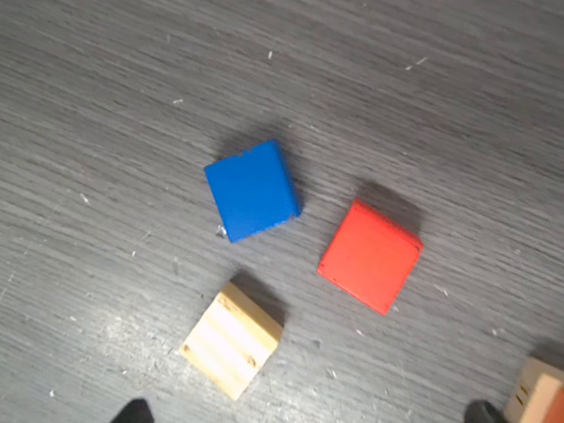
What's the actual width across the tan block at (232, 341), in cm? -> 3.0
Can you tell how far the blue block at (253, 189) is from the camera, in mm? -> 176
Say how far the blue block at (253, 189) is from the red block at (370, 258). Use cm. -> 5.0
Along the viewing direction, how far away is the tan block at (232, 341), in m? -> 0.182
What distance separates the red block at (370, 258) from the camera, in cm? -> 17.1
